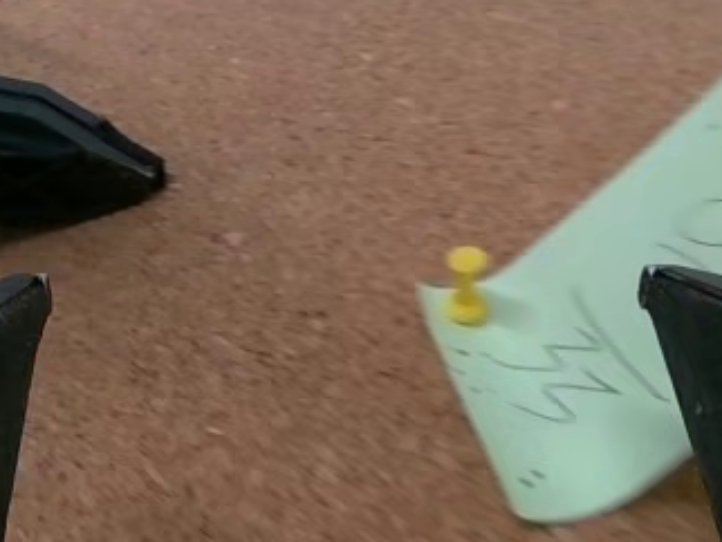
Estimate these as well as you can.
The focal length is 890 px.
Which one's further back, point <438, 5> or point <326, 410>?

Point <438, 5>

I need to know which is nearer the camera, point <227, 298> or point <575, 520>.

Point <575, 520>

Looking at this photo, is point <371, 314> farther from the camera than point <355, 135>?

Nope

